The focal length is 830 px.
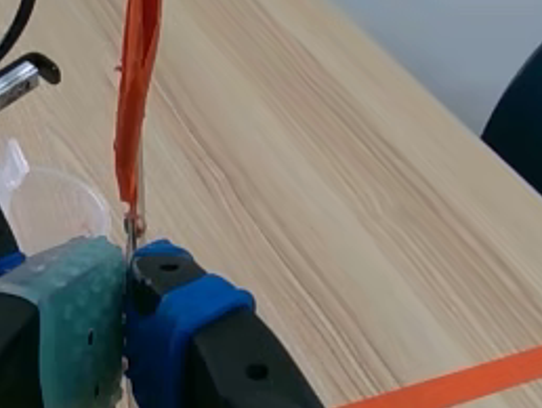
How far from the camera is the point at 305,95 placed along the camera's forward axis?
672 mm

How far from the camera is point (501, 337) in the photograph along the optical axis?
495 millimetres

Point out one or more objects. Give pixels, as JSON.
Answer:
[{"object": "small clear dish", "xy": [53, 211]}]

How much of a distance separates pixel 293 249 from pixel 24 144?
8.10 inches

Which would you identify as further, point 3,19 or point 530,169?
point 530,169

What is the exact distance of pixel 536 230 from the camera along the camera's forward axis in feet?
1.899

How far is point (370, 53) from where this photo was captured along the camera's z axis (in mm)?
740

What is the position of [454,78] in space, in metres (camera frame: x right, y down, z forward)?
(0.231, -0.157, 1.077)

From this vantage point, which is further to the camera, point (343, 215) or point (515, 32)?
point (515, 32)

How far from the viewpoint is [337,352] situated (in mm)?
467

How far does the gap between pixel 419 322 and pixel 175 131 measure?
232 mm

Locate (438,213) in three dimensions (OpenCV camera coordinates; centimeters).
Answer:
(11.4, 0.7, 57.8)

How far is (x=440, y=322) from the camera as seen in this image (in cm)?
49.7

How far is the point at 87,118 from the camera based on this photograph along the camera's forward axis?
607mm

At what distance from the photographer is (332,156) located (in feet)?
2.014

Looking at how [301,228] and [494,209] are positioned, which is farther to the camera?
[494,209]

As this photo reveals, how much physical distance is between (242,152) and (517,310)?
0.218 meters

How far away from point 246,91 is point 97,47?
134mm
